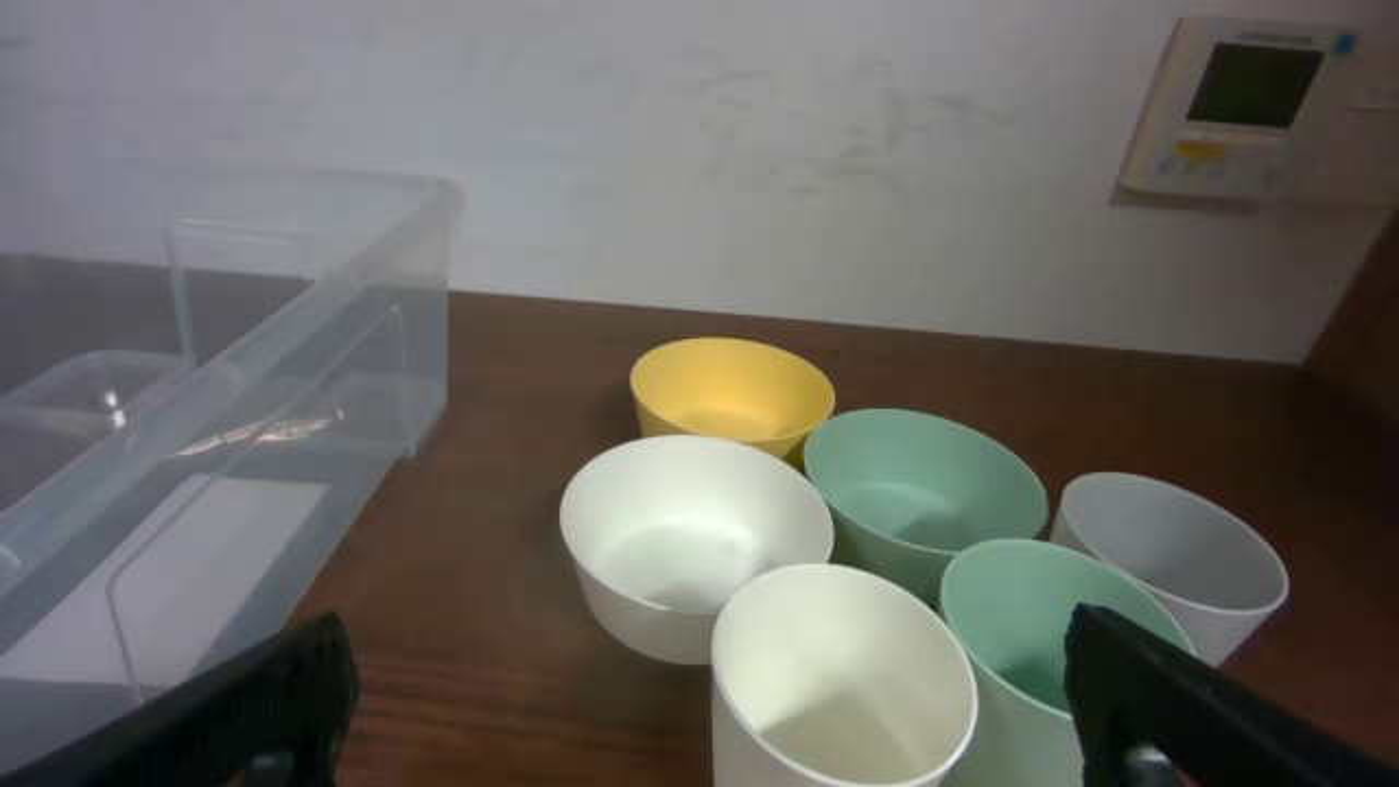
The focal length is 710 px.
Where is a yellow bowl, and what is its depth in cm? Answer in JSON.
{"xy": [731, 390], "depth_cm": 47.2}
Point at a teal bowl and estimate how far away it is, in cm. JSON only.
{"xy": [930, 490], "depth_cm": 40.6}
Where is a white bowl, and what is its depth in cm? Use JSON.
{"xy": [691, 512], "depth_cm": 36.5}
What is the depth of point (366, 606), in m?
0.309
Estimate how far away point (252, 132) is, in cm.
56.1
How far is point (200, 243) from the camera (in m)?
0.379
